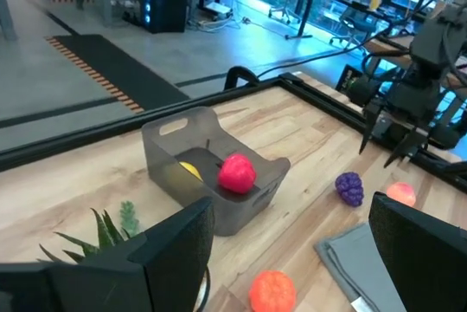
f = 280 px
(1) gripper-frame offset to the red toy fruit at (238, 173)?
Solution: left by 5.2 centimeters, down by 11.1 centimeters, forward by 29.6 centimeters
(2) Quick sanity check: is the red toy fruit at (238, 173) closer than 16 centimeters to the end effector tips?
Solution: no
